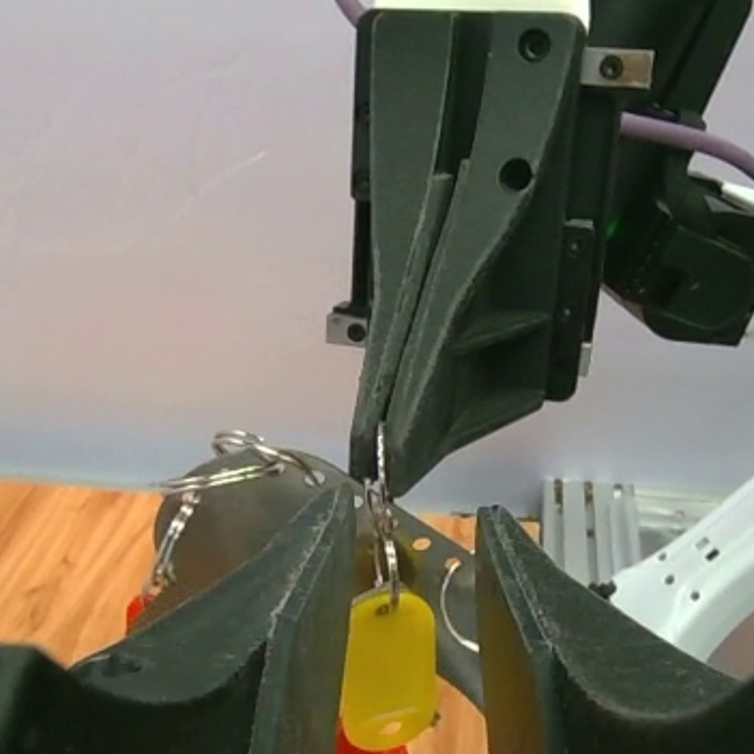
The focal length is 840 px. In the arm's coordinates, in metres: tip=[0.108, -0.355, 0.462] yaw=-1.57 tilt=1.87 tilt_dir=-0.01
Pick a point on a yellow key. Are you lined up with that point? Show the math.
Yellow key: at (389, 667)
Spot straight below the gripper: (415, 708)
Error right in the image ≈ -0.006 m
Error up in the image ≈ 0.004 m
Image right, in the arm's axes = (cos(yaw), sin(yaw)) = (cos(-1.57), sin(-1.57)) = (0.001, -1.000)
Image up, in the arm's axes = (-sin(yaw), cos(yaw)) = (1.000, 0.001)
Move = error right · image right + error up · image up = -0.006 · (0.001, -1.000) + 0.004 · (1.000, 0.001) = (0.004, 0.006) m
Goal = tip + move = (0.108, -0.355) + (0.004, 0.006) = (0.112, -0.349) m
Length of the move = √(0.004² + 0.006²) = 0.007 m
Lined up (within 0.02 m)? 0.007 < 0.02, so yes
